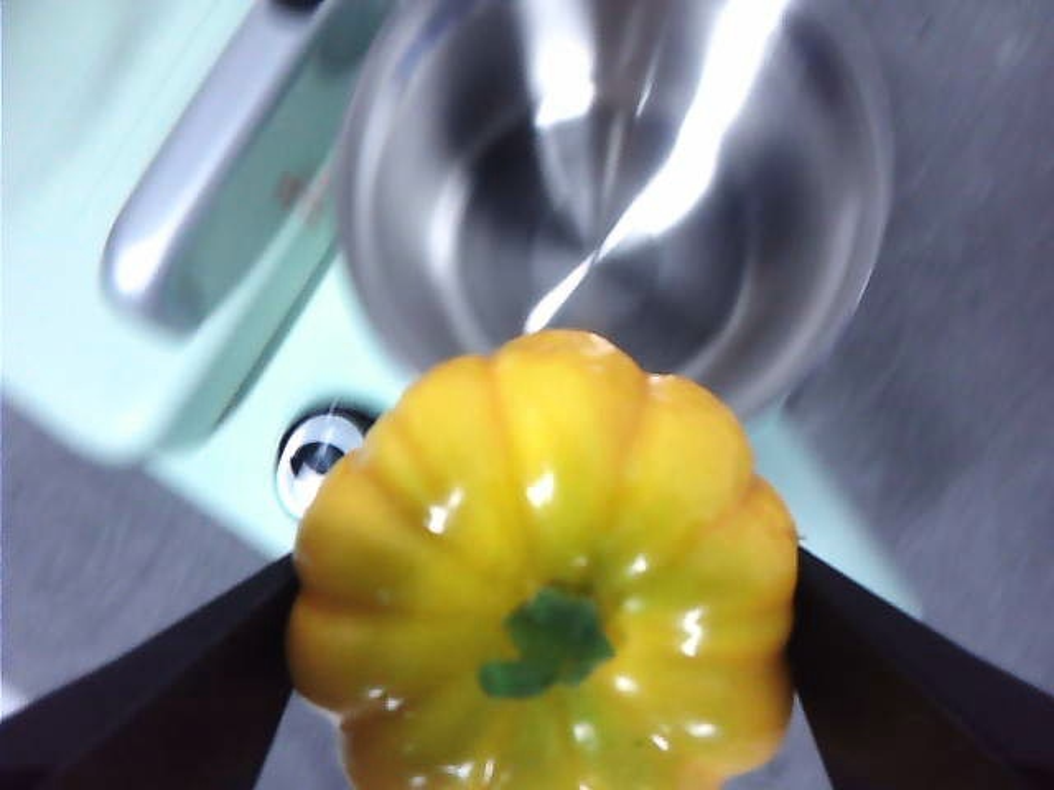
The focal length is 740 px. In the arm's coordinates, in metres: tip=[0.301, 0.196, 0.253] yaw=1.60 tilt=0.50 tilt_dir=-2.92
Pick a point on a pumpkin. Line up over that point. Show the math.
Pumpkin: at (544, 570)
Where the gripper would land: (546, 570)
Gap right in the picture ~ 0.002 m
Gap up in the picture ~ 0.003 m
Picture right, in the arm's axes = (cos(yaw), sin(yaw)) = (cos(1.60), sin(1.60)) = (-0.029, 1.000)
Picture up, in the arm's axes = (-sin(yaw), cos(yaw)) = (-1.000, -0.029)
Move = gap right * picture right + gap up * picture up = 0.002 * (-0.029, 1.000) + 0.003 * (-1.000, -0.029) = (-0.003, 0.002) m
Goal = tip + move = (0.301, 0.196) + (-0.003, 0.002) = (0.298, 0.198) m
Distance to move = sqrt((-0.003)**2 + 0.002**2) = 0.004 m
Lined up before moving (within 0.02 m)? 0.004 < 0.02, so yes
